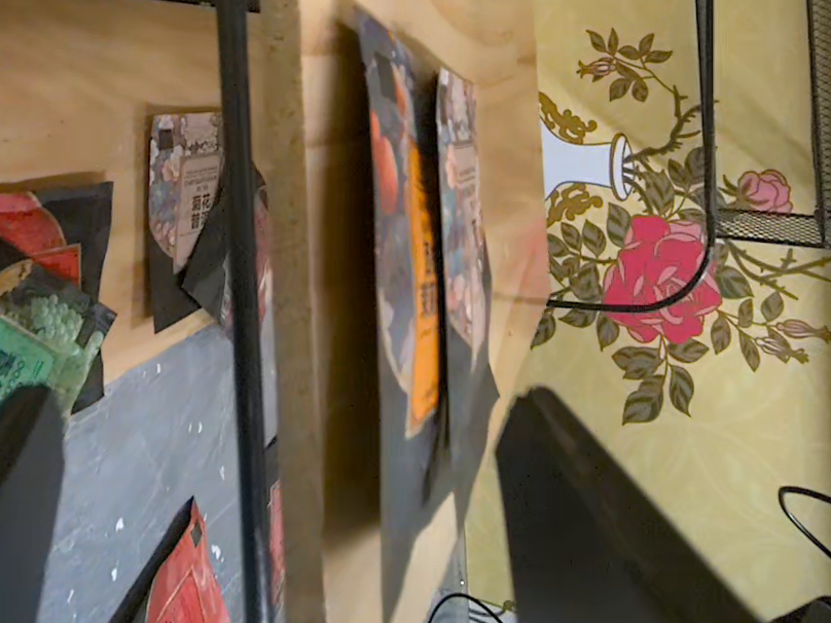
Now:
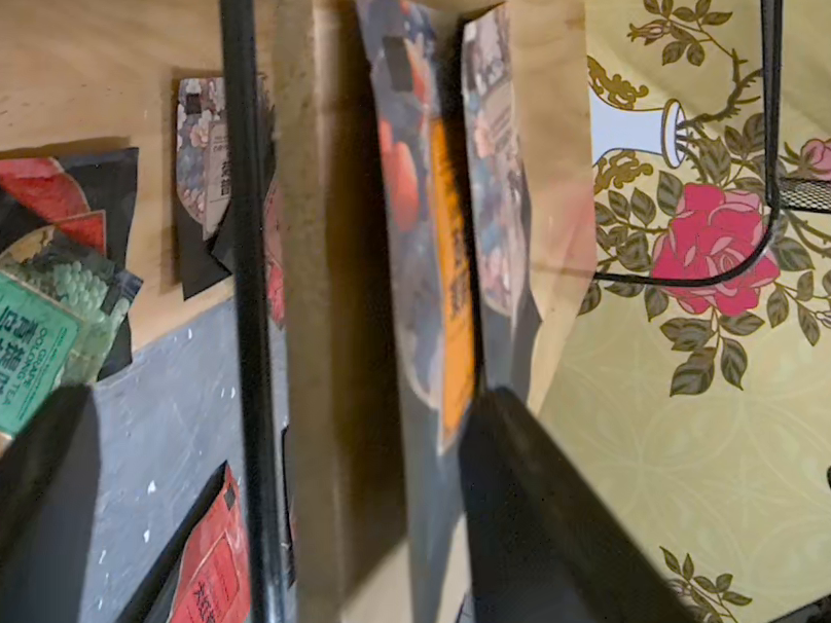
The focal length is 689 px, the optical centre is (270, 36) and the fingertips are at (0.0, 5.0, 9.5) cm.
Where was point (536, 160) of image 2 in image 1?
[492, 194]
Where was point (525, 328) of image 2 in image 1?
[484, 358]
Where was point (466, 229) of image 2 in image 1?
[435, 248]
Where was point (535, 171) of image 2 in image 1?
[491, 204]
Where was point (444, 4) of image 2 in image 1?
[416, 48]
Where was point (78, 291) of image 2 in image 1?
[55, 324]
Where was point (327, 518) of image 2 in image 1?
[311, 512]
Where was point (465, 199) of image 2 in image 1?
[436, 221]
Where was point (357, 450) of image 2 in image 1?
[335, 443]
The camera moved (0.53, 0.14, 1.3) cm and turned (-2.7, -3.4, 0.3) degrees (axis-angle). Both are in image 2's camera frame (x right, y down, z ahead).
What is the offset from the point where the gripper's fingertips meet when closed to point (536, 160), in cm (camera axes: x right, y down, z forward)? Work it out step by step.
In image 1: (492, 194)
Lens distortion: small
With the camera's turn undone = (492, 194) rotated by (2.7, 3.4, -0.3) degrees = (536, 162)
Parallax in y = 162 − 160 = 2 px, too small to triangulate
Depth ≈ 21.5 cm
Right of the camera ≈ 8.3 cm
Down from the camera ≈ 3.6 cm
Offset = (right, down, depth) − fingertips = (8.3, 3.6, 21.5) − (0.0, 5.0, 9.5) = (8.3, -1.4, 12.0) cm
Would closing now pinch that exact spot? no
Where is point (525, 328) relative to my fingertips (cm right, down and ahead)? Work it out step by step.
In image 1: (484, 358)
Lens distortion: small, but non-square pixels can throw off triangulation
Depth ≈ 15.9 cm
Right of the camera ≈ 5.9 cm
Down from the camera ≈ 6.3 cm
Offset = (right, down, depth) − fingertips = (5.9, 6.3, 15.9) − (0.0, 5.0, 9.5) = (5.9, 1.3, 6.4) cm
Would closing now pinch that exact spot? no
